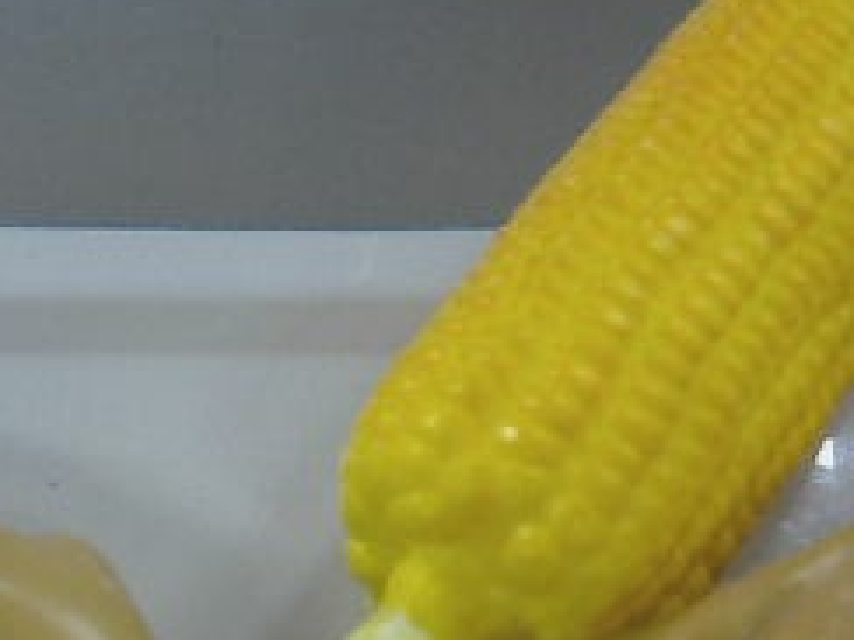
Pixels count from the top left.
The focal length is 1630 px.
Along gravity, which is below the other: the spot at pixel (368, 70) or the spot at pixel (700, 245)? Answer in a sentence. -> The spot at pixel (368, 70) is lower.
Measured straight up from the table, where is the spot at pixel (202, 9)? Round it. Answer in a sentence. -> Its height is 0cm.
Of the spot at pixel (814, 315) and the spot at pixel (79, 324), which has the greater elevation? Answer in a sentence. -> The spot at pixel (814, 315) is higher.
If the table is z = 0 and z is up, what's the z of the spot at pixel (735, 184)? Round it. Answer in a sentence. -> It's 10cm up.
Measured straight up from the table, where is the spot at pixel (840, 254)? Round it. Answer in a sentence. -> It's 9cm up.
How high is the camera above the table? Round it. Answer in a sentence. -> It's 25cm up.
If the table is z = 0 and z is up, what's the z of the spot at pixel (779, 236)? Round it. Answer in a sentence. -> Its height is 10cm.
